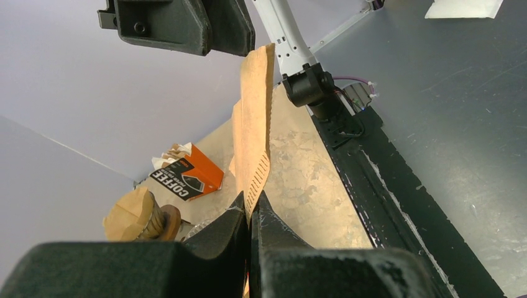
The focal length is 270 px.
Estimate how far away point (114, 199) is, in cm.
94.1
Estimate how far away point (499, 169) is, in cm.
37.1
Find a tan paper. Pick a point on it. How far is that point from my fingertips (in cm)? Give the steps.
Where the fingertips would meet: pixel (253, 196), depth ≈ 14.8 cm
Tan paper: pixel (260, 92), depth ≈ 10.5 cm
Forward = object depth - fingertip depth = 10.5 - 14.8 = -4.3 cm
Right of the fingertips ≈ 0.5 cm
Down from the fingertips ≈ -4.8 cm
Total distance = √(forward² + right² + down²) = √((-4.3)² + 0.5² + (-4.8)²) = 6.5 cm
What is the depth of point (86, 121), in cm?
84.5
